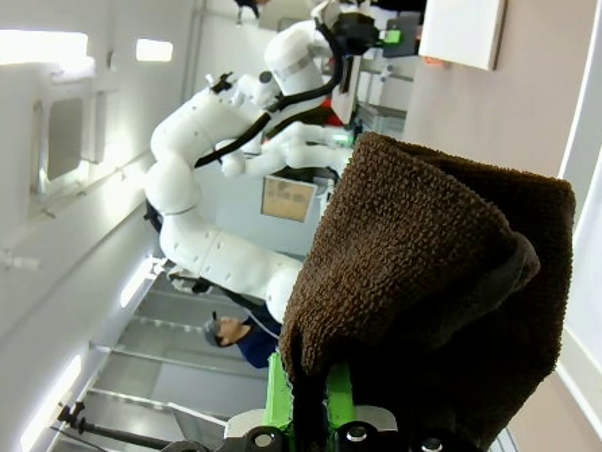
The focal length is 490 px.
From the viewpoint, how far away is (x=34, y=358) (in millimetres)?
2805

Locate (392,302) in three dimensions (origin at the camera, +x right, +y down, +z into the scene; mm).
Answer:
(20, 17, 108)

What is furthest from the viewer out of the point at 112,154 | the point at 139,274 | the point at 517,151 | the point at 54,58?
the point at 139,274

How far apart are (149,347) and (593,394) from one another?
4431 millimetres

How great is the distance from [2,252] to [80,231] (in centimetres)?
101.4

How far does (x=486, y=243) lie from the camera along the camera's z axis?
0.343 feet

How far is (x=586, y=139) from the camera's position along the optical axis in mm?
354

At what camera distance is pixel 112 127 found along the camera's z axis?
3.65 metres

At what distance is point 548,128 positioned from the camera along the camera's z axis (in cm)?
45.4

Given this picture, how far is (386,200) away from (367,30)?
0.86 meters

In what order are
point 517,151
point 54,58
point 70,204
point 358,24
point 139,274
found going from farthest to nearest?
point 139,274, point 70,204, point 54,58, point 358,24, point 517,151

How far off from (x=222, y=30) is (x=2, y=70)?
3567mm

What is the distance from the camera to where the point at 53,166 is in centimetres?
281.0

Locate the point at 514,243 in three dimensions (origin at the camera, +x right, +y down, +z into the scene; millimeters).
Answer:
(49, 4, 106)

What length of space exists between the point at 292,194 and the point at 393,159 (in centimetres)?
332.1

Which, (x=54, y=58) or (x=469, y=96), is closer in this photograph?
(x=469, y=96)

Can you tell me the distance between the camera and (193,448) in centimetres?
9.4

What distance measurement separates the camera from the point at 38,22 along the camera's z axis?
7.573 ft

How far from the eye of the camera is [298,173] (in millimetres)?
3371

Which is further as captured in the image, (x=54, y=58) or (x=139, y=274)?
(x=139, y=274)

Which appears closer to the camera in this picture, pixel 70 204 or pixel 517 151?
pixel 517 151

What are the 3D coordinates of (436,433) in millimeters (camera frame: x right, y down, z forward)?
(29, 44, 95)

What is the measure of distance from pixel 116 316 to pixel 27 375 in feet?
5.26
